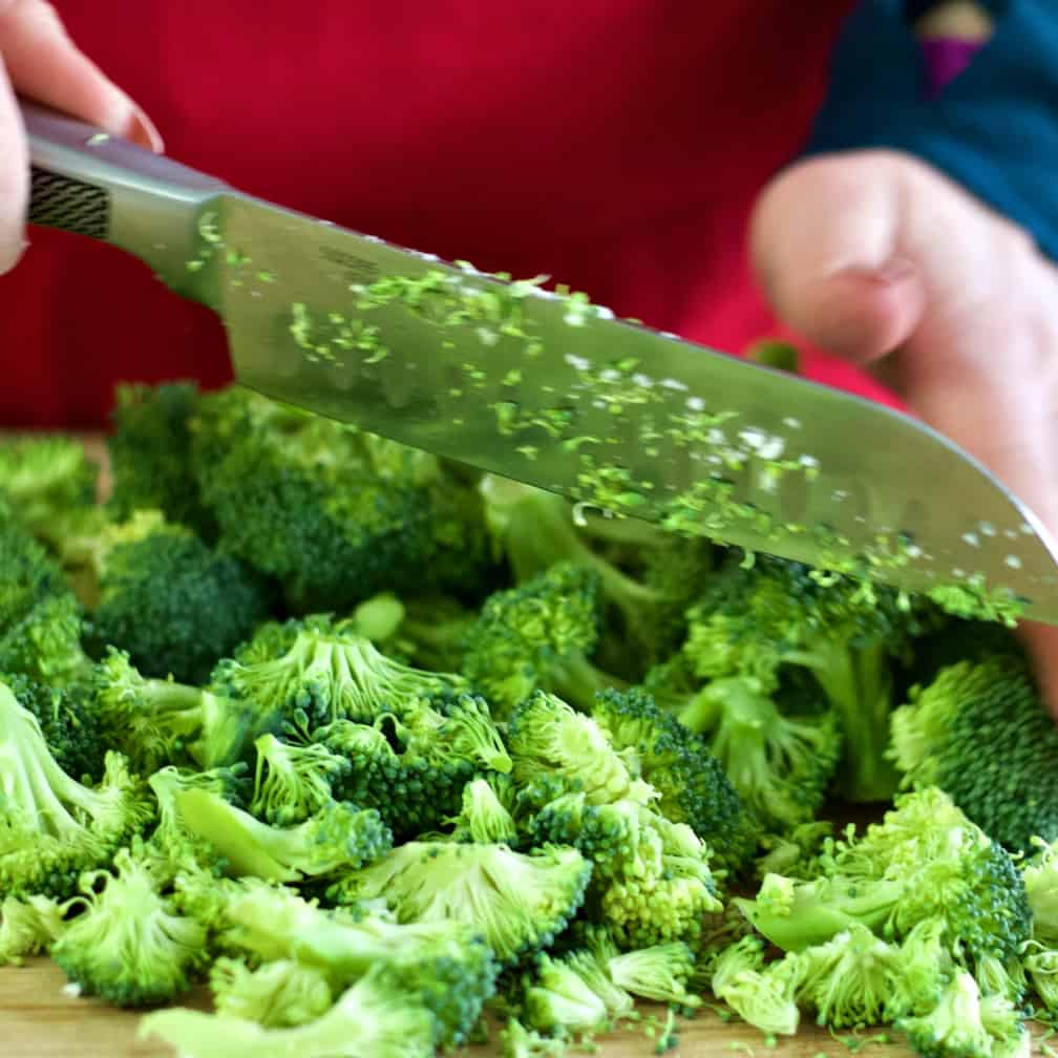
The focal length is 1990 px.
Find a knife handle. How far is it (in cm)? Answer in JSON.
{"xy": [117, 193], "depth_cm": 37.3}
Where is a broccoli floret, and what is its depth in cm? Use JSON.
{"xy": [332, 504], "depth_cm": 42.4}
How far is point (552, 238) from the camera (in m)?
0.545
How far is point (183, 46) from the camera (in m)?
0.480
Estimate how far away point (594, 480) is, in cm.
38.1
